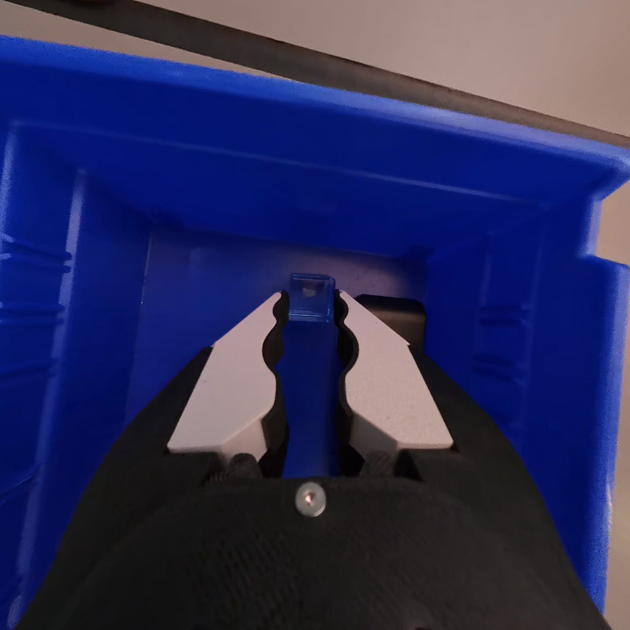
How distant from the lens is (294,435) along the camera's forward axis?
17.1cm

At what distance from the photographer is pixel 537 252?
0.105 metres

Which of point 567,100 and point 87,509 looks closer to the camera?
point 87,509

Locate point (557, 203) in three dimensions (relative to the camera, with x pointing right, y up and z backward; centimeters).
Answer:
(9.1, 4.2, -9.9)

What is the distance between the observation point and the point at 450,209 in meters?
0.116

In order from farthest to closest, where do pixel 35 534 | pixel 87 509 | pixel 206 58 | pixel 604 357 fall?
1. pixel 206 58
2. pixel 35 534
3. pixel 604 357
4. pixel 87 509

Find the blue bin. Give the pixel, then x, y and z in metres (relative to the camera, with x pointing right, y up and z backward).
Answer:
(306, 136), at (-0.003, 0.059, -0.087)

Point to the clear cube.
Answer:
(311, 297)

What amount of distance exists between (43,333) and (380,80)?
24.4 cm

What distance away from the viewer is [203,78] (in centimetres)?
7.4

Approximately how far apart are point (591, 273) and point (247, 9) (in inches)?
9.97

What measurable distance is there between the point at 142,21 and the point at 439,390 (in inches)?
11.03

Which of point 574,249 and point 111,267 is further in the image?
point 111,267

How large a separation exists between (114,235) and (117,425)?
4.33 inches

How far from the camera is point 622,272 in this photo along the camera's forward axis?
7.9 centimetres

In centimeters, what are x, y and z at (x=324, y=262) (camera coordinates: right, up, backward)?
(0.6, 3.5, -17.6)

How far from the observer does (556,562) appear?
4.5cm

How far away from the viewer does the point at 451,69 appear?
0.187 m

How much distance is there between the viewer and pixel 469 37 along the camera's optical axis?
18.8 centimetres
